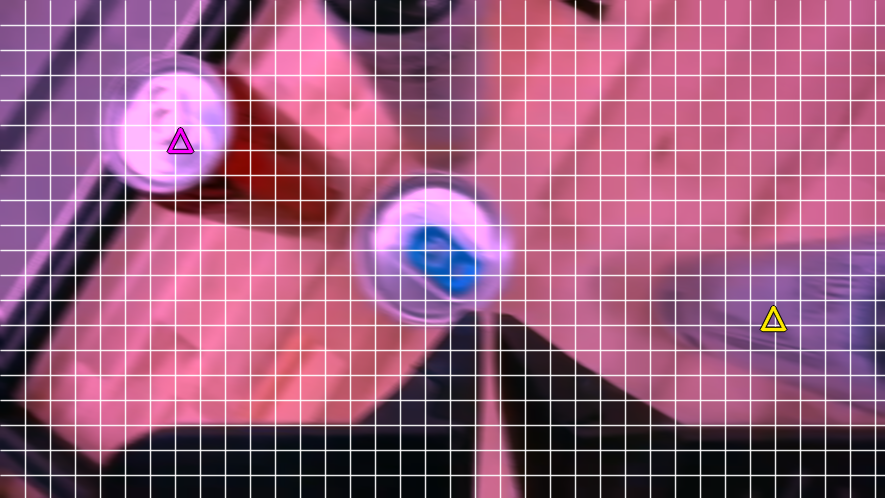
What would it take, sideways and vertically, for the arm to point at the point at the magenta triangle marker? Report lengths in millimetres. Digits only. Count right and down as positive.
(-111, -38)

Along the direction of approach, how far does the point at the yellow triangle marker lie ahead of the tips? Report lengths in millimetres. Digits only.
39

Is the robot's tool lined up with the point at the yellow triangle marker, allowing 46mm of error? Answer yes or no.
No.

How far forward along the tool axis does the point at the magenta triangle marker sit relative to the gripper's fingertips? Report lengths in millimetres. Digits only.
77

